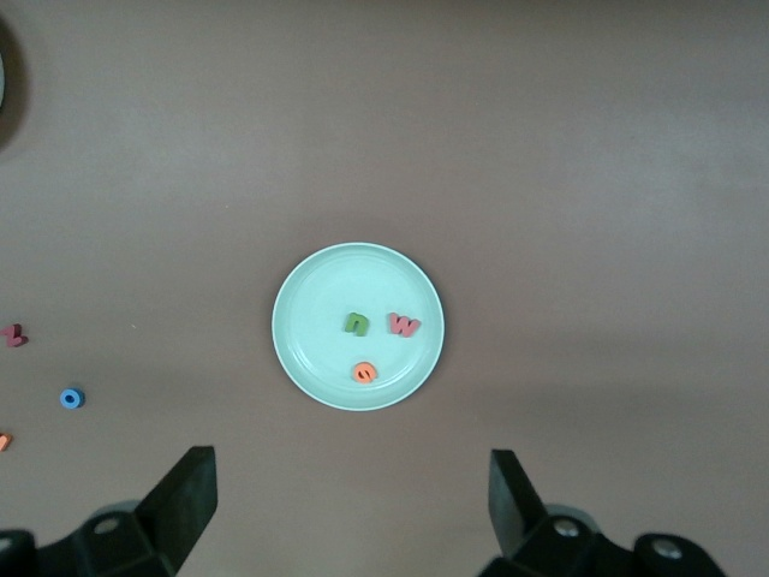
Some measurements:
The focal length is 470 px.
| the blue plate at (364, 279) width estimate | 0.199 m |
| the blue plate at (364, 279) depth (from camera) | 0.548 m |
